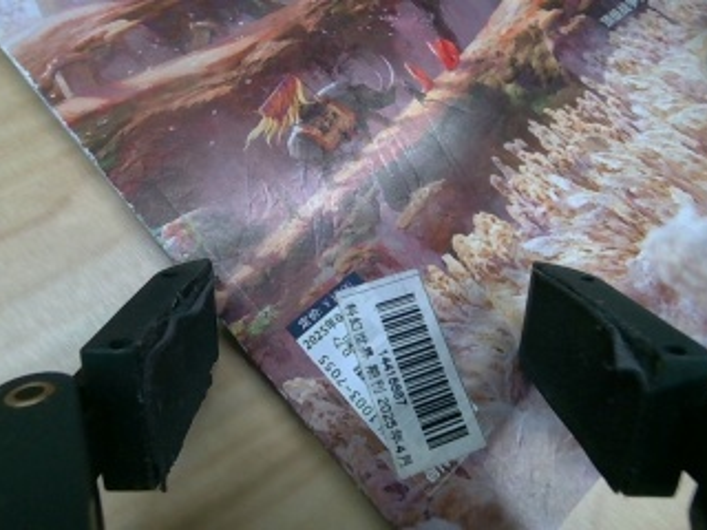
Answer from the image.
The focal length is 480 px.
[request] Find a barcode and give the pixel. Don't guess: give "n/a" if it isn't shown.
[reply] (407, 369)
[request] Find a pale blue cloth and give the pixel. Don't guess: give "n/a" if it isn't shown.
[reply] n/a
[request] please estimate depth for pixel (699, 312)
[reply] 113mm
